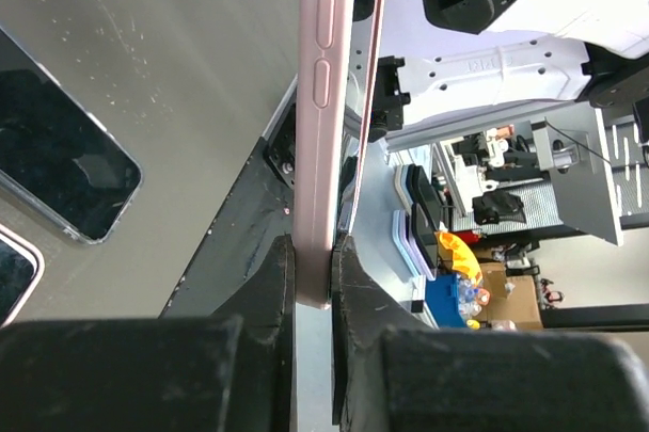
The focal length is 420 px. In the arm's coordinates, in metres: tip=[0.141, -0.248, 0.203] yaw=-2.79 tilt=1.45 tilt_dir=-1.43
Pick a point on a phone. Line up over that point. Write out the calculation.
Phone: pixel (33, 142)
Spot straight below the gripper: (34, 300)
Offset right in the picture ≈ -0.032 m
Offset up in the picture ≈ 0.088 m
Picture right, in the arm's axes = (cos(yaw), sin(yaw)) = (cos(-2.79), sin(-2.79)) = (-0.939, -0.344)
Picture up, in the arm's axes = (-sin(yaw), cos(yaw)) = (0.344, -0.939)
Move = offset right × picture right + offset up × picture up = -0.032 × (-0.939, -0.344) + 0.088 × (0.344, -0.939) = (0.060, -0.072) m
New position = tip + move = (0.141, -0.248) + (0.060, -0.072) = (0.201, -0.320) m
Distance to move = √(0.060² + (-0.072)²) = 0.094 m
Lined up before moving (within 0.02 m)? 0.094 ≥ 0.02, so no
